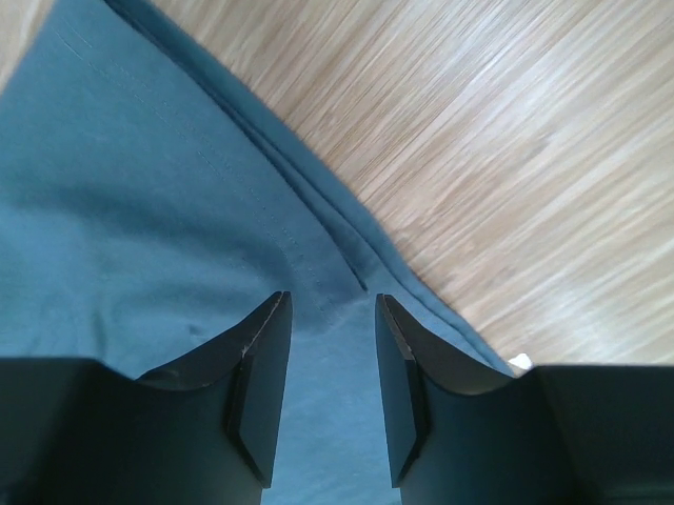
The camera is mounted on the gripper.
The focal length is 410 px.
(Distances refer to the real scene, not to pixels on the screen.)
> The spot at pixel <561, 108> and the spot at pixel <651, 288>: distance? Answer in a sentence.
The direct distance between the spot at pixel <561, 108> and the spot at pixel <651, 288> works out to 10.3 cm.
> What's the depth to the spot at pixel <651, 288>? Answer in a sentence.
The distance between the lens and the spot at pixel <651, 288> is 19.2 cm.
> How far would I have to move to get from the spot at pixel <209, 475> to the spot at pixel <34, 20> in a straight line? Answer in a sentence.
The Euclidean distance from the spot at pixel <209, 475> to the spot at pixel <34, 20> measures 17.1 cm.
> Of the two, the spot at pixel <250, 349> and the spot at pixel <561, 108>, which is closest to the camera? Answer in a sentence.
The spot at pixel <250, 349> and the spot at pixel <561, 108> differ in depth, and the closer of them is the spot at pixel <250, 349>.
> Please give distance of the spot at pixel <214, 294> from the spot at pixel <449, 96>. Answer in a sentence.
The 3D distance between the spot at pixel <214, 294> and the spot at pixel <449, 96> comes to 14.2 cm.
